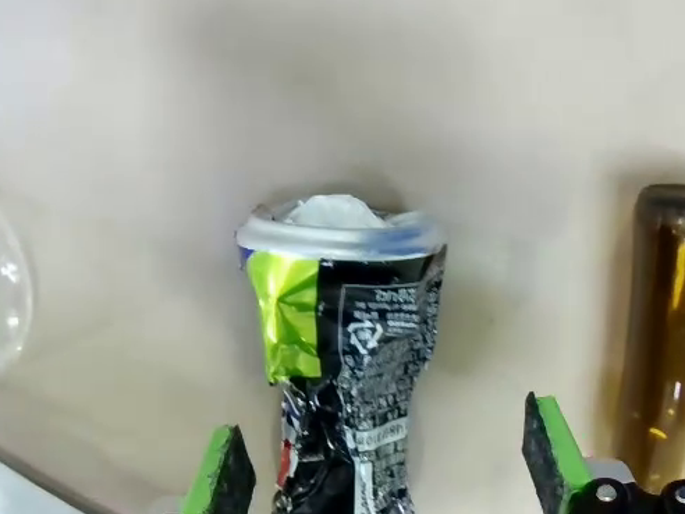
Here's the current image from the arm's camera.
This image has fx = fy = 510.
Q1. Checking: how far is the black can at (347, 368) from my camera right now? Tell me briefly.
A1. Around 12.4 cm.

Q2. Tell me if the surface at (578, 222) is nearer to the camera than 10 cm.
A2. No.

Q3. Of the two, the surface at (405, 396) and the surface at (572, 362), which is closest to the camera? Answer in a sentence.
A3. The closer one is the surface at (405, 396).

Q4. Say the depth of the surface at (680, 226). Answer in a sentence.
A4. It's 12.9 cm away.

